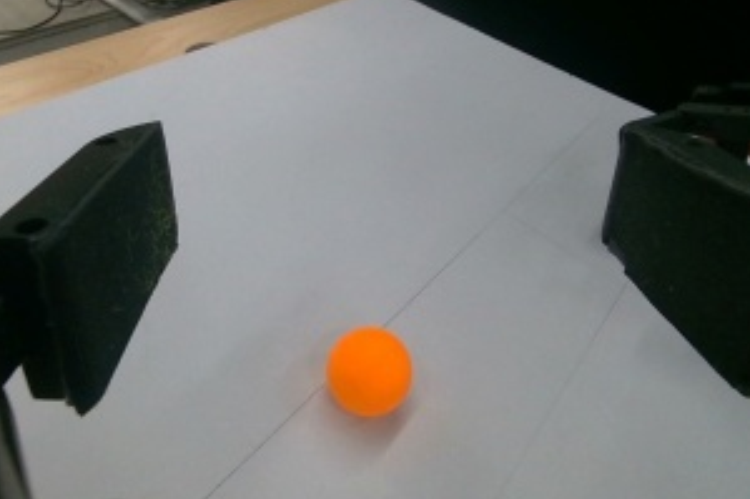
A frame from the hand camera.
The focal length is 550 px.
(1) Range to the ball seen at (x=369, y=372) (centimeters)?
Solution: 23.9 cm.
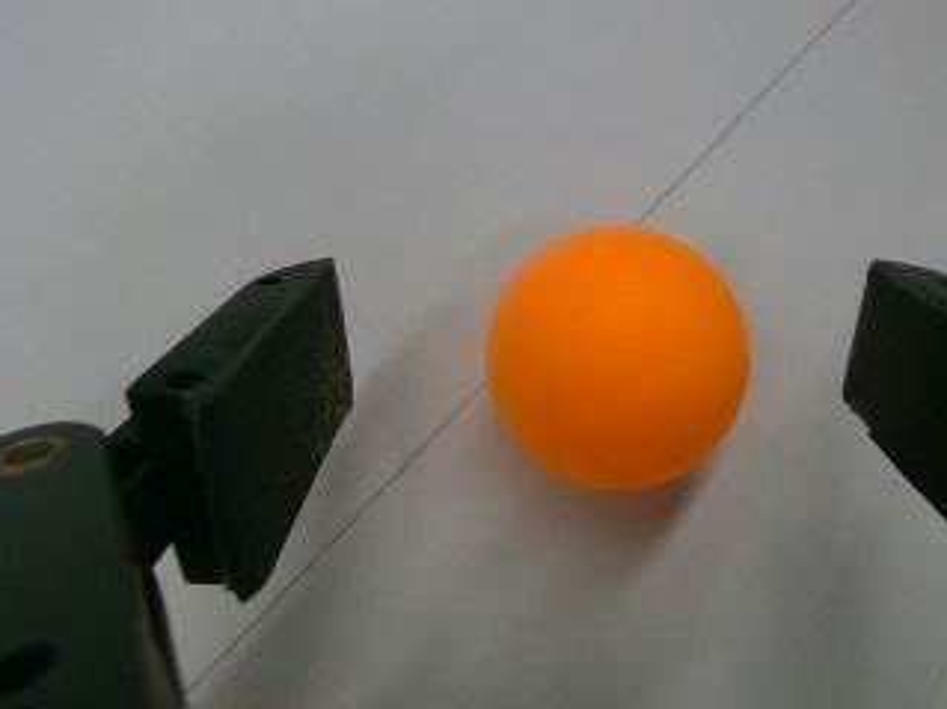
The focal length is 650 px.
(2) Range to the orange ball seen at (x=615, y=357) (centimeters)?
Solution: 8.4 cm.
